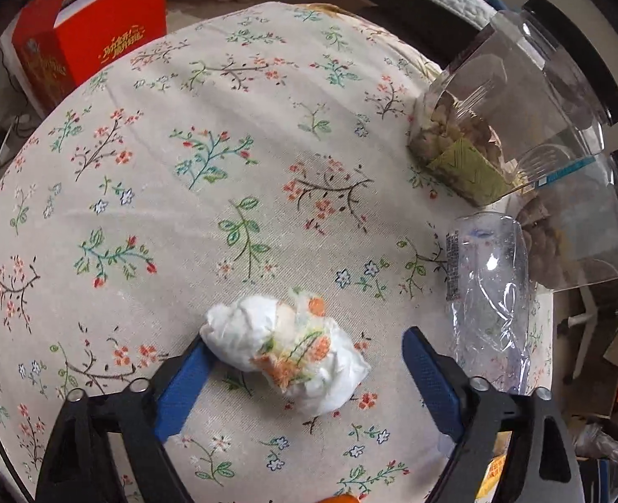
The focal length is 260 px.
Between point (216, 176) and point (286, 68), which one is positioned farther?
point (286, 68)

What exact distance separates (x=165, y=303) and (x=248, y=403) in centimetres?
6.3

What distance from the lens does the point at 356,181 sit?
0.496ft

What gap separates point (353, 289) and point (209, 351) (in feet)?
0.261

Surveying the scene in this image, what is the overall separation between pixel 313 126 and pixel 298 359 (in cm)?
13.7

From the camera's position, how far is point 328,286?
132mm

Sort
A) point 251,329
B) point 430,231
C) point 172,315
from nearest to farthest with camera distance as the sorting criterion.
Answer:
point 251,329
point 172,315
point 430,231

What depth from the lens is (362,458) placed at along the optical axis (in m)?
0.113

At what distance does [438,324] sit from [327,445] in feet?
0.331

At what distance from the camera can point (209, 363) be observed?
0.096 metres

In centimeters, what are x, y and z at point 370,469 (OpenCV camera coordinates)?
(3.8, 13.3, 11.2)

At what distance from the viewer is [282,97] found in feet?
0.504

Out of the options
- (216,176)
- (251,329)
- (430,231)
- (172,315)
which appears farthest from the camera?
(430,231)

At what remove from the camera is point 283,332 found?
8.7cm

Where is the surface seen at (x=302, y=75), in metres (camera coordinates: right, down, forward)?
(-0.005, -0.135, 0.163)

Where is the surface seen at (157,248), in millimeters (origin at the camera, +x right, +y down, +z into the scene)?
(-76, -2, 113)

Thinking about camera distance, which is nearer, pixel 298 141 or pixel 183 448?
pixel 183 448

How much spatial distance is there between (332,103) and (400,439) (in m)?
0.230

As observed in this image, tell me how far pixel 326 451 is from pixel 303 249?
4.47 inches

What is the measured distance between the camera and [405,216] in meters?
0.156

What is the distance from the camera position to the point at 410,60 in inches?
7.65

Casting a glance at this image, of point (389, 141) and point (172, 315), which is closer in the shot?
point (172, 315)

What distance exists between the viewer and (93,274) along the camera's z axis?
3.91 inches
